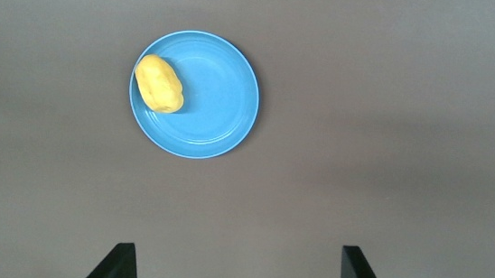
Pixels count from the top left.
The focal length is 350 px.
Query: If the robot moves its gripper to the left, does the gripper head toward the plate at (213,102)? (yes/no)
Result: Yes
Query: For horizontal centring in the photo, must the potato travel left or right?
Result: Right
